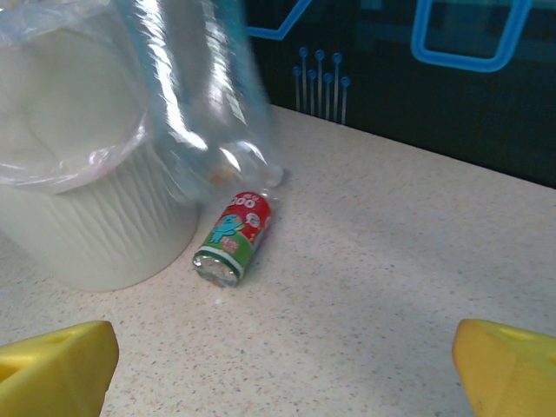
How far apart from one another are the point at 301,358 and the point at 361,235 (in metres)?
0.185

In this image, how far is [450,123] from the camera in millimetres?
534

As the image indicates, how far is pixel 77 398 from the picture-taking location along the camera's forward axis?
7.6cm

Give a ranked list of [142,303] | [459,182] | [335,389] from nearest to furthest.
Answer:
[335,389] → [142,303] → [459,182]

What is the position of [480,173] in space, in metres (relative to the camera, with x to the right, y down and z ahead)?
(0.314, -0.060, 0.525)

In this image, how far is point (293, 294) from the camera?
1.334 ft

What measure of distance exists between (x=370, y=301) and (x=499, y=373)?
1.068 feet

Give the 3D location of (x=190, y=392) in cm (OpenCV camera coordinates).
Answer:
(-8.9, 18.1, 33.8)

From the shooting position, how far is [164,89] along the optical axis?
0.297 meters

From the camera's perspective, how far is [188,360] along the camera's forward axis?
0.362m

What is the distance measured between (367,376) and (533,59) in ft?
1.417

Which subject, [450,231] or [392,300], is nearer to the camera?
[392,300]

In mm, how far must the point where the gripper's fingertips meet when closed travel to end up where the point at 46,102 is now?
253

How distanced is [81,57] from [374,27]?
43.8 centimetres

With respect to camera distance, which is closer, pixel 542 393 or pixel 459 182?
pixel 542 393

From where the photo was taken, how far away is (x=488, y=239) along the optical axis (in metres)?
0.434

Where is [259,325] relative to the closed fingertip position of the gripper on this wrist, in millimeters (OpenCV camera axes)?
(-24, 93, 290)

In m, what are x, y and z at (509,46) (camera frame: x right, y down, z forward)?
(0.294, -0.211, 0.429)

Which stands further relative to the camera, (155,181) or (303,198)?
(303,198)

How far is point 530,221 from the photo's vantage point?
448 mm

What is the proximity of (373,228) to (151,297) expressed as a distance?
306mm

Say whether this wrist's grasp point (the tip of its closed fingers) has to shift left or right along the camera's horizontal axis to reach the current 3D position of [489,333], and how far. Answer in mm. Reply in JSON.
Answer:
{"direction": "right", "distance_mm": 48}

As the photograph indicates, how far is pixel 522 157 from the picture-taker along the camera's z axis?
1.623 feet

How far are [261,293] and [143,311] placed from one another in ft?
0.473

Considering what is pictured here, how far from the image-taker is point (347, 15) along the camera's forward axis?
0.538 meters

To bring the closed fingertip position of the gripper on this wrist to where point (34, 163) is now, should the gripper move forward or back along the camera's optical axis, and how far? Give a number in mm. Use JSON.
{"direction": "forward", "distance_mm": 164}

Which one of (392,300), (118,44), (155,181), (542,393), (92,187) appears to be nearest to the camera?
(542,393)
